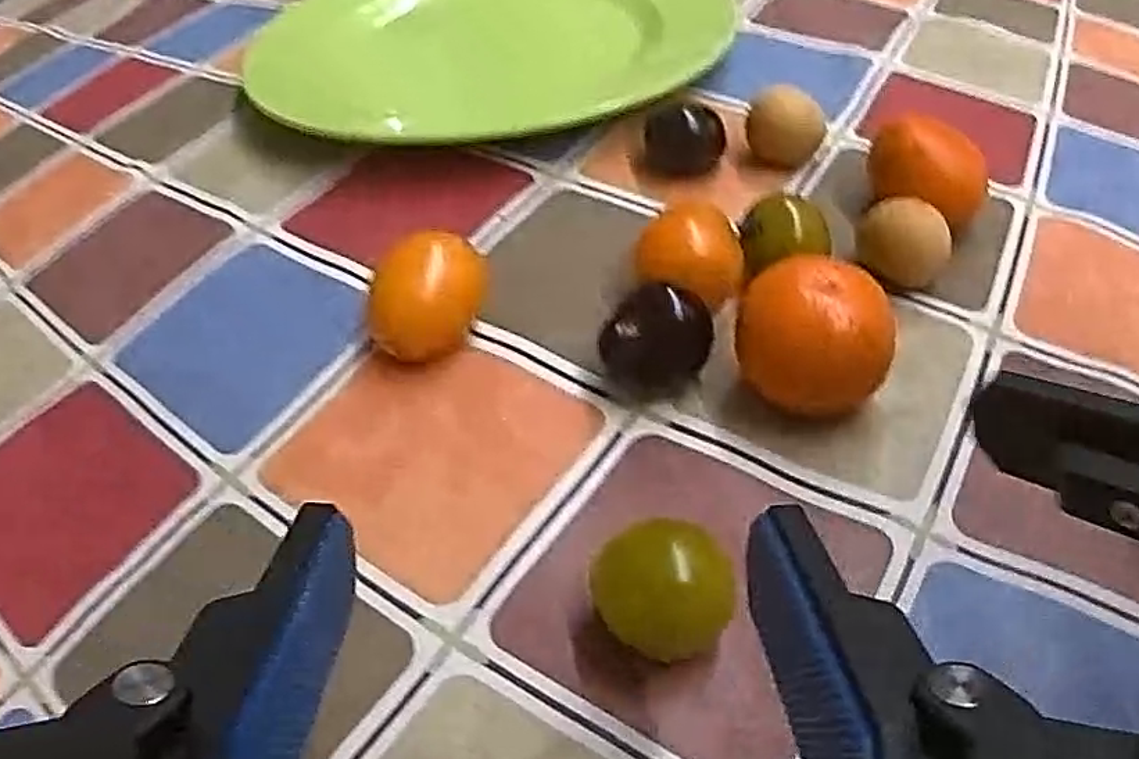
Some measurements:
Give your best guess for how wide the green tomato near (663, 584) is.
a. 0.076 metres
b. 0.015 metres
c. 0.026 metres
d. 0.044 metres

c.

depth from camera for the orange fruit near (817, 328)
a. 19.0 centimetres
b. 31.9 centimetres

a.

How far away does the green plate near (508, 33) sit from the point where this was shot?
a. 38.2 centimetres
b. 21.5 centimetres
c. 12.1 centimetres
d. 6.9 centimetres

a.

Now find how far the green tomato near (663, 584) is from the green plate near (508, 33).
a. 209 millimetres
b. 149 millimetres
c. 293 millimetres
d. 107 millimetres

c.

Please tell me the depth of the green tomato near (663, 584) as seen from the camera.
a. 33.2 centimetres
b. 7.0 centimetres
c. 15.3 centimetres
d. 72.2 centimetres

c.

